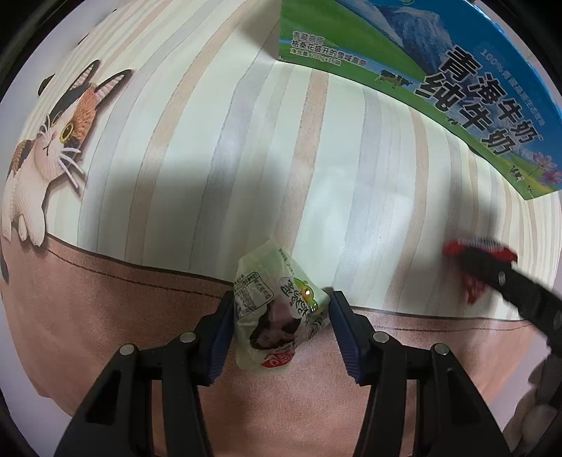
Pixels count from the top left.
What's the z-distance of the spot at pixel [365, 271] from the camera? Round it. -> 5 inches
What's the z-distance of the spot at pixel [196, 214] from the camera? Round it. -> 4 inches
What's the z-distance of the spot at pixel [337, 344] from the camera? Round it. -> 5 inches
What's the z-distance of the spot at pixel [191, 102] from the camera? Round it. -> 4 inches
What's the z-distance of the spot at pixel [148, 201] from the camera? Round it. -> 4 inches
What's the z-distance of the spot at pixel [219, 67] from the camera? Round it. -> 4 inches
